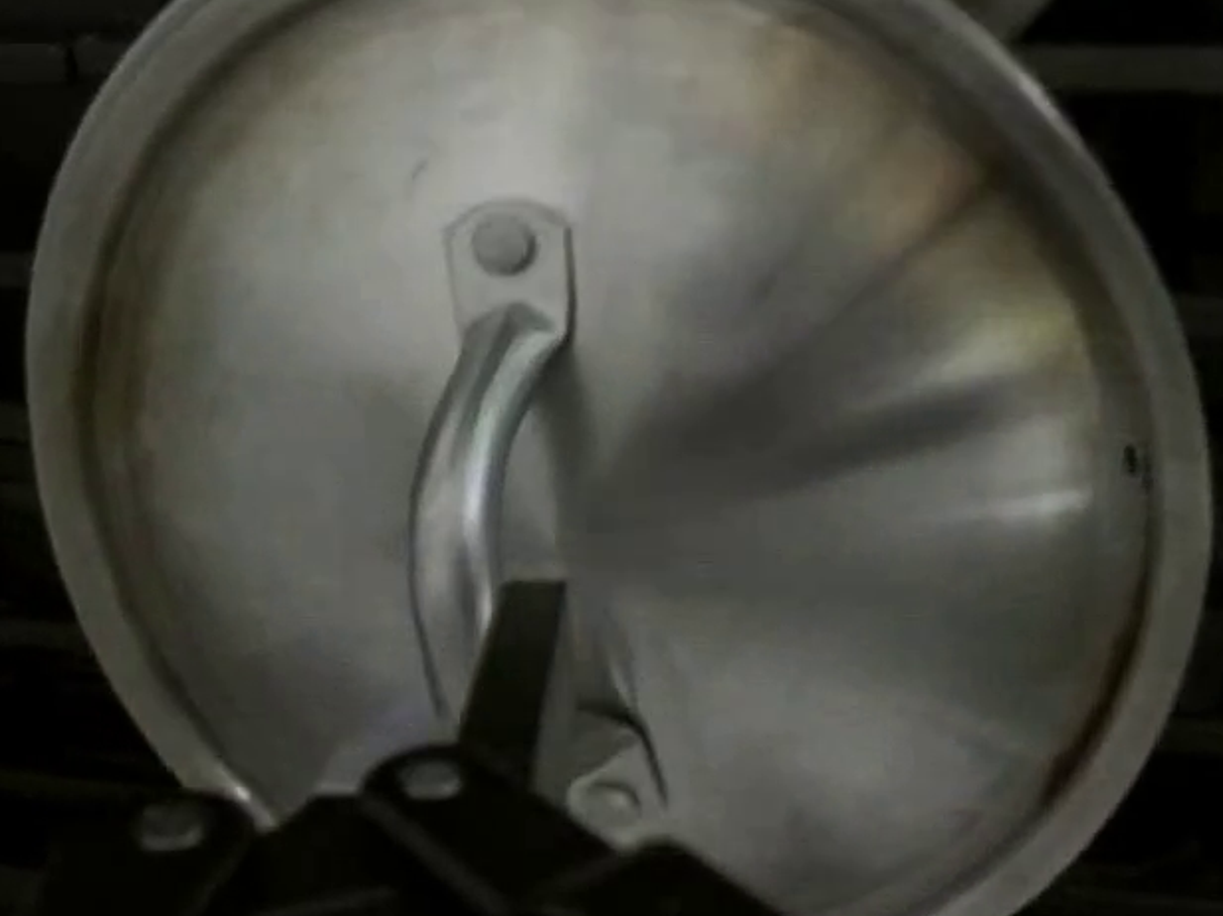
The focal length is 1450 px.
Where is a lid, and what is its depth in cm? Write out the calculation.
Pixel: (563, 179)
Endpoints: (42, 247), (1205, 514)
Apparent size = sqrt((1205 - 42)^2 + (514 - 247)^2) = 1193 px
Physical size: about 19.2 cm
Depth = focal length * physical size / apparent size = 1450 * 19.2 / 1193 = 23.3 cm
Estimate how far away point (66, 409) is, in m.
0.249
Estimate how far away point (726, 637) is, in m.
0.234
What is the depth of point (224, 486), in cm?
24.9
